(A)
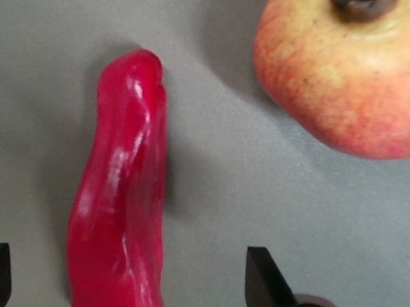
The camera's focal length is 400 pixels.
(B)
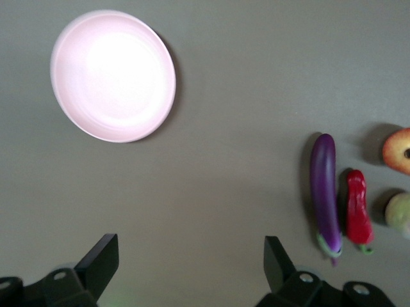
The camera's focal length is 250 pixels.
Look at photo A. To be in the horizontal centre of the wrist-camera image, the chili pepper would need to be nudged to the right.
